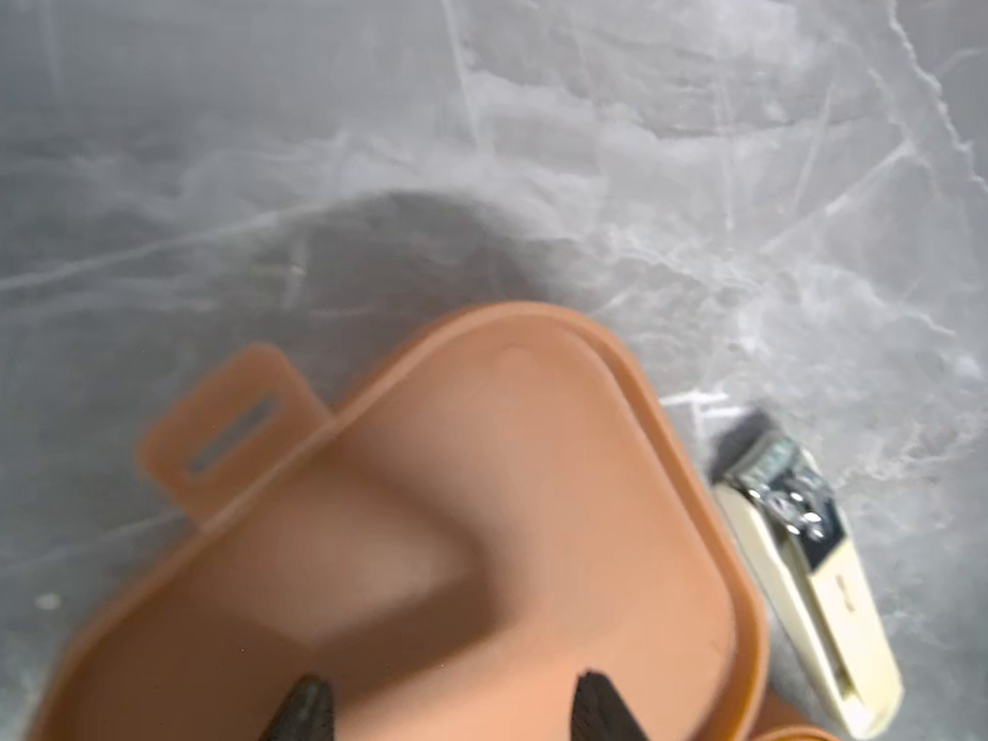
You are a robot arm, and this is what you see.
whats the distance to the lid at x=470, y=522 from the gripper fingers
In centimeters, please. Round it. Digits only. 3
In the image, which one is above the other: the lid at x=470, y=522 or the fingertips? the lid at x=470, y=522
